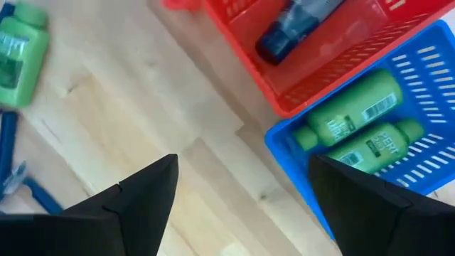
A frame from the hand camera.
The distance from the fingertips to the blue basket at 419,62 is 18.7 centimetres.
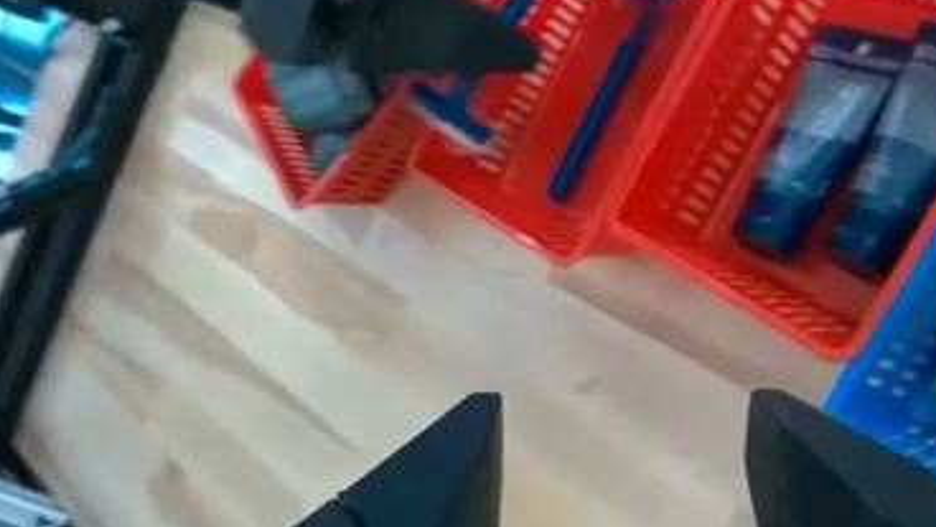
The distance from the fingertips to the dark blue packet at 858,59 is 27.4 centimetres.
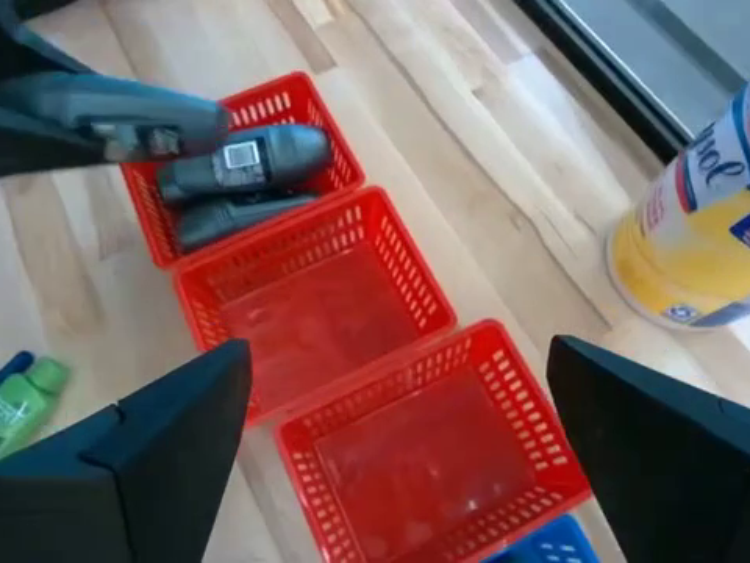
The distance from the fingertips to the blue basket at 561,540 is 24.1 centimetres.
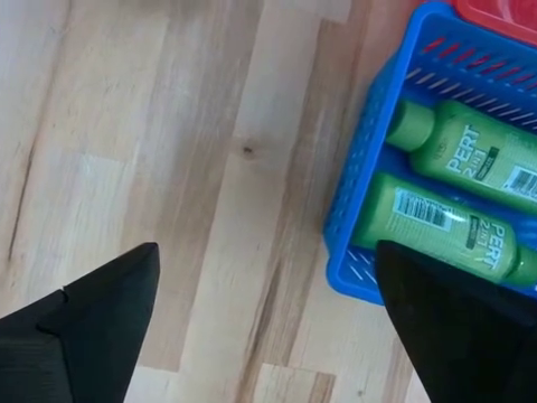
The distance from the fingertips to the green tube at 515,167 is 13.7 centimetres.
